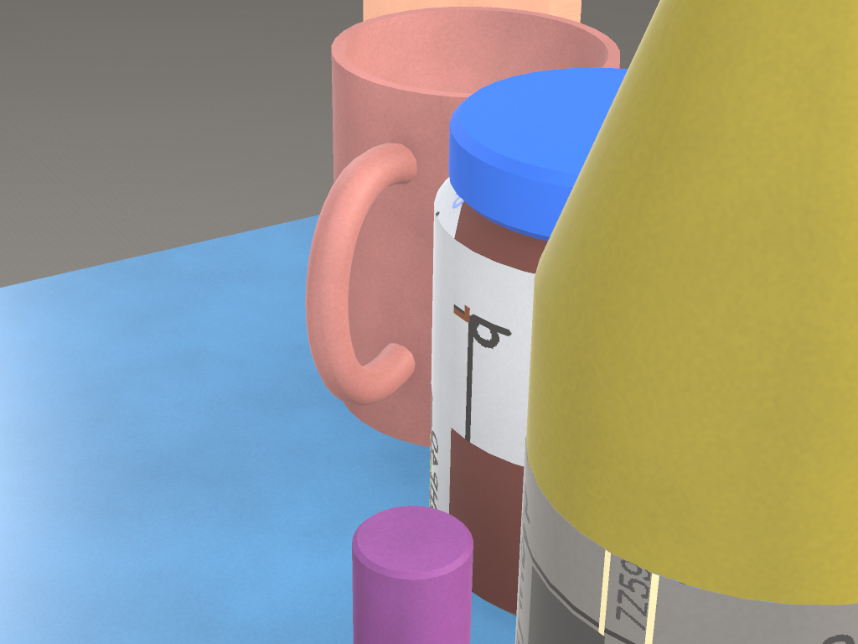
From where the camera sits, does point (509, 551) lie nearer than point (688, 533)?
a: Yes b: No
b
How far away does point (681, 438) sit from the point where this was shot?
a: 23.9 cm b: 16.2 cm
b
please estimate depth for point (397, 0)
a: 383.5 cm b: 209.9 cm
b
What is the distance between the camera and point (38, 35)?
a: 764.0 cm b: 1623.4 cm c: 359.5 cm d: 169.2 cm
c
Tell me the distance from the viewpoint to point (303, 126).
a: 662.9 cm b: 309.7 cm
b
